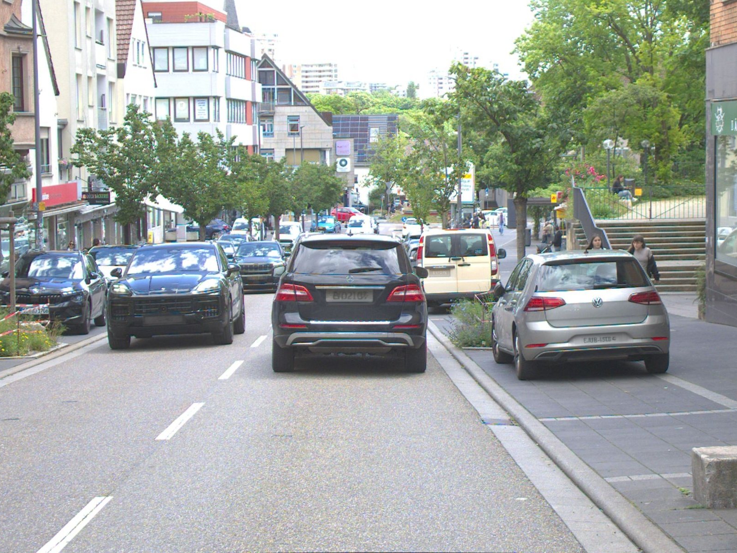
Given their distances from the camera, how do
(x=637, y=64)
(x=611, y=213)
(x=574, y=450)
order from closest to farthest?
1. (x=574, y=450)
2. (x=611, y=213)
3. (x=637, y=64)

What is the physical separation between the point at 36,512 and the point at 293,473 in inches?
86.6

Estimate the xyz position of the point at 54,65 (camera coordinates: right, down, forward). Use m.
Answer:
(-10.79, -7.19, 54.27)

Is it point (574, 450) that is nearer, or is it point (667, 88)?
point (574, 450)

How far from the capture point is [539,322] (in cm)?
1776

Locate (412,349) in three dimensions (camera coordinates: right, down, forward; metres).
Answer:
(0.52, 0.85, 18.45)

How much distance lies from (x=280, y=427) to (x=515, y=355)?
23.2 ft

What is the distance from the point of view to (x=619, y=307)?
57.2 ft

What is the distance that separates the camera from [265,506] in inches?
382

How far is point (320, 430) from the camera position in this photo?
13932 mm

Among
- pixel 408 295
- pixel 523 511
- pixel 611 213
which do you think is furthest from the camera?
pixel 611 213

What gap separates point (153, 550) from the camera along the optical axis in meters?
8.19

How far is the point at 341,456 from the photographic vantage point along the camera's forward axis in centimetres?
1214

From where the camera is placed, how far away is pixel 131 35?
7113 centimetres

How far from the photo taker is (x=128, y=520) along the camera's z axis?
919 cm

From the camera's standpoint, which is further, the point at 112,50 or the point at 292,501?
the point at 112,50

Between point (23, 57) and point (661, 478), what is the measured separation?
35.2 m

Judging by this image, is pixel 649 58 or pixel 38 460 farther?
pixel 649 58

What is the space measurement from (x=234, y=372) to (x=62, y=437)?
696cm

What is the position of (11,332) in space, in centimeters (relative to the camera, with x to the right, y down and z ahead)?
(-540, 85, 2389)

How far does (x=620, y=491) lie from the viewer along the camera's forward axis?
10.3 m

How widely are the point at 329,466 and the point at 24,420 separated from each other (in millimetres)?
4928

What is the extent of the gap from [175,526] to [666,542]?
2.75 meters
